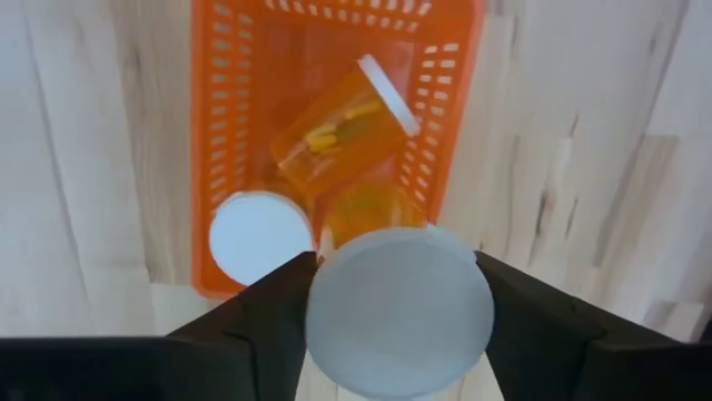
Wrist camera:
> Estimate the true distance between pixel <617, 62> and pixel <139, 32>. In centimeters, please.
Close to 26.4 cm.
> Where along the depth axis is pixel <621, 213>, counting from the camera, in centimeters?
Pixel <621, 213> sits about 23.4 cm away.
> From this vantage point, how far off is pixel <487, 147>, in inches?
About 8.5 in from the camera.
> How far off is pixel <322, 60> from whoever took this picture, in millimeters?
The depth is 196 mm.
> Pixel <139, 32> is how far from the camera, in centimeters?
About 19.1 cm.
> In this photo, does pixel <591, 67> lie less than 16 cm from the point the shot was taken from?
No.
